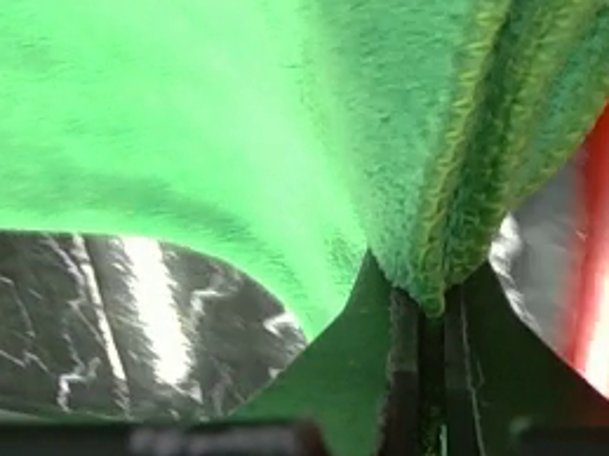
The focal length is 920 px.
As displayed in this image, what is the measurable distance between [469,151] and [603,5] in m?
0.033

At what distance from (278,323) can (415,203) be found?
203 mm

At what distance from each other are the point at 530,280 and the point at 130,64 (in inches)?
4.93

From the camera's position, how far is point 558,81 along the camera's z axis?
12.8cm

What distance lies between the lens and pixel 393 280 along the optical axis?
0.118 meters

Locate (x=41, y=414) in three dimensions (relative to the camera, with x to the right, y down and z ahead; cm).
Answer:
(-10.3, 7.4, 39.6)

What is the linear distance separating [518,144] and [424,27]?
0.021 m

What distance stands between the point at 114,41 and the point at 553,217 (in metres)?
0.121

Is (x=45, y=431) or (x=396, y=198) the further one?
(x=396, y=198)

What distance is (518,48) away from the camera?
117mm

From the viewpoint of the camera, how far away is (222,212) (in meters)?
0.239

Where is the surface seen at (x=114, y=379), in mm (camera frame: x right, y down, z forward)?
(-69, 55, 363)

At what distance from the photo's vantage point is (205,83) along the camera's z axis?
20.9 cm

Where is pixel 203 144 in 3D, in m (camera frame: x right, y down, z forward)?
(-0.024, -0.020, 0.225)

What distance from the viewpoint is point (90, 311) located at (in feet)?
1.111

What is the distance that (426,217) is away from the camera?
11.2cm

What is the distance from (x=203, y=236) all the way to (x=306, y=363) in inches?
6.10

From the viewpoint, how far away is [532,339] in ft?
0.321

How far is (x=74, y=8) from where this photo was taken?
21.7 cm
